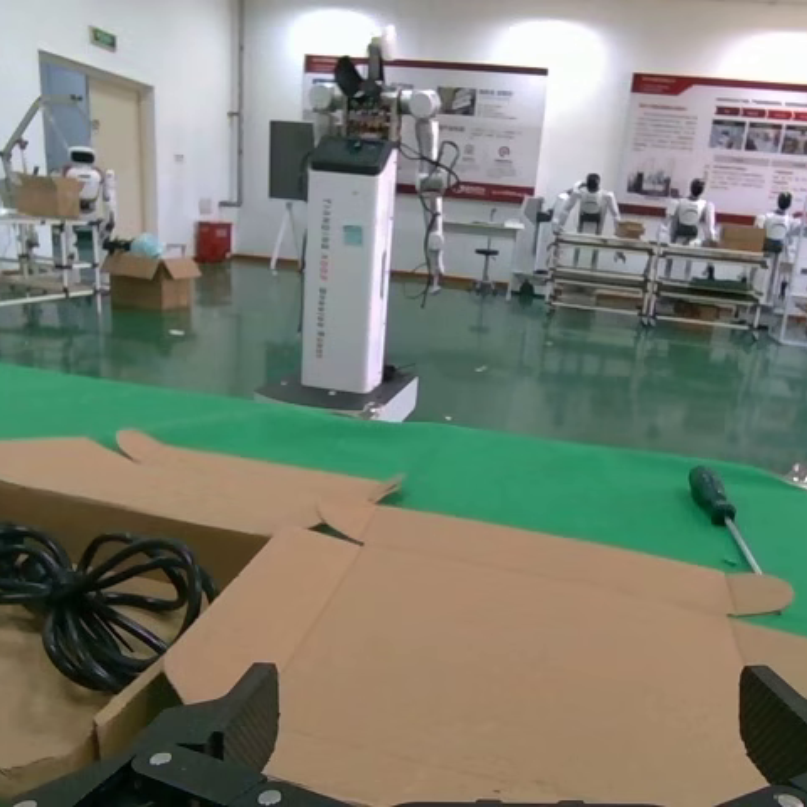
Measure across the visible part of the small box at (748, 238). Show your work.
Physical size ≈ 37.2 cm
Edges: (722, 236), (764, 240)
Size in pixels = √((764 - 722)² + (240 - 236)²) = 42 px
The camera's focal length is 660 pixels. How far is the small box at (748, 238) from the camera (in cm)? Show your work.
Depth = focal length × physical size / size in pixels = 660 × 37.2 / 42 = 584.6 cm
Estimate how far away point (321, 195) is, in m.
2.424
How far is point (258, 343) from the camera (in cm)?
433.0
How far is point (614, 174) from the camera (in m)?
6.338
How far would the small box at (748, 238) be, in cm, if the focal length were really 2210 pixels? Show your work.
Depth = focal length × physical size / size in pixels = 2210 × 37.2 / 42 = 1957.4 cm
